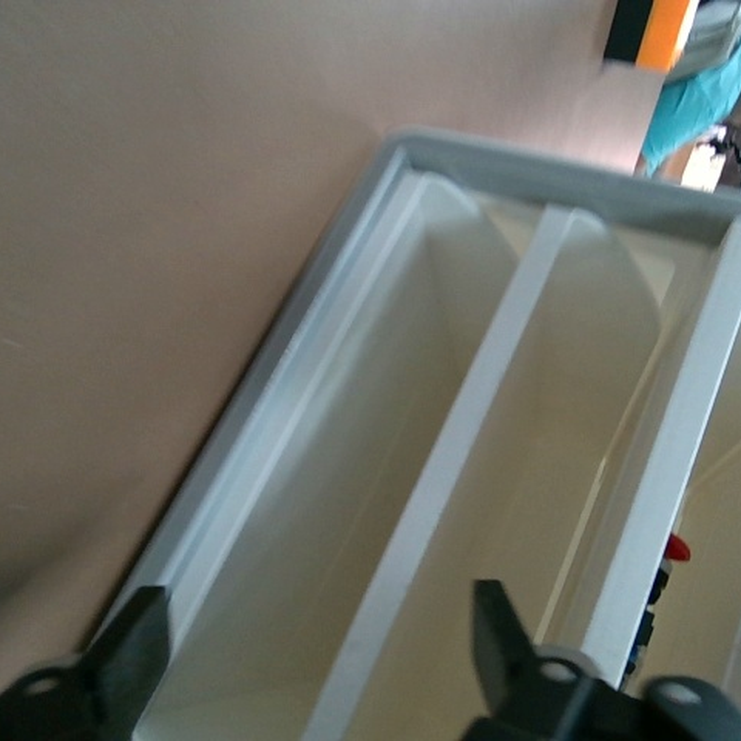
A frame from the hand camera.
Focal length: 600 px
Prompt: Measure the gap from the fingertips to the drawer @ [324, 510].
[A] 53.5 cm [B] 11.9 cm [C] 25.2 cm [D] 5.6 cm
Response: B

